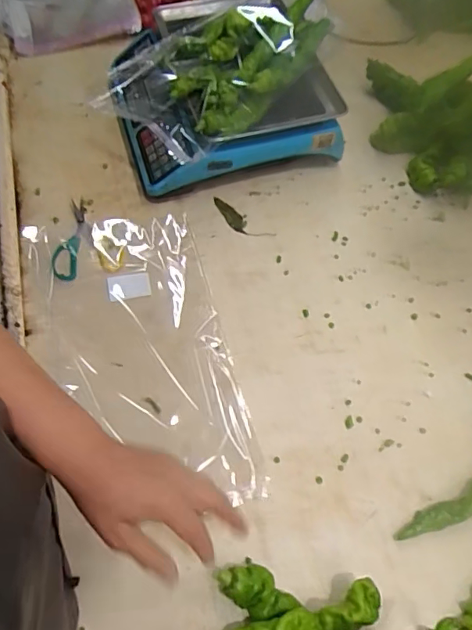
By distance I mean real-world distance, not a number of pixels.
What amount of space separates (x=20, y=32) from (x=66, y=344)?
0.72 m

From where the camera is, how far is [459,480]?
0.61 m

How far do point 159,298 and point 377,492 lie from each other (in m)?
0.38

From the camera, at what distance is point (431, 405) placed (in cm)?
65.9

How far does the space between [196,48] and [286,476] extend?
617 mm

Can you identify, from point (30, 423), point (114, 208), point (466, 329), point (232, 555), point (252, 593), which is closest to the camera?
point (30, 423)

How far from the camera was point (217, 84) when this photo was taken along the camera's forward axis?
0.69 metres

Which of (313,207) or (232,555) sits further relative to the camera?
(313,207)

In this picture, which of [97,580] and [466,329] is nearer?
[97,580]

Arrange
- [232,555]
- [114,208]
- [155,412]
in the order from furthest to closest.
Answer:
[114,208]
[155,412]
[232,555]

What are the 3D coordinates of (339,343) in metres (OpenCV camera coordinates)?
(0.145, 0.040, 0.694)

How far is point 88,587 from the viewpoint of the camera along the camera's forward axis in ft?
1.74

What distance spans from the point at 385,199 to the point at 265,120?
9.95 inches

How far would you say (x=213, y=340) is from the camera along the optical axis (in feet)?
2.22

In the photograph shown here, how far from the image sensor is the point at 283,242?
30.21 inches

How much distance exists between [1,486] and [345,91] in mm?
858

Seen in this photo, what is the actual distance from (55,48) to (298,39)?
53.3cm

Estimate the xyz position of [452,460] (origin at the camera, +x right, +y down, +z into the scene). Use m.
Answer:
(0.269, 0.181, 0.622)

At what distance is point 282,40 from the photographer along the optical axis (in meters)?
0.73

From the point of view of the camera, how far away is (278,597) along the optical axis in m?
0.52

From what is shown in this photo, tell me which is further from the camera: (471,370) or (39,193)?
(39,193)

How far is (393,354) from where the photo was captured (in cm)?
69.1

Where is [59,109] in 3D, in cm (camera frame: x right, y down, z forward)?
(-33.3, -38.5, 90.3)
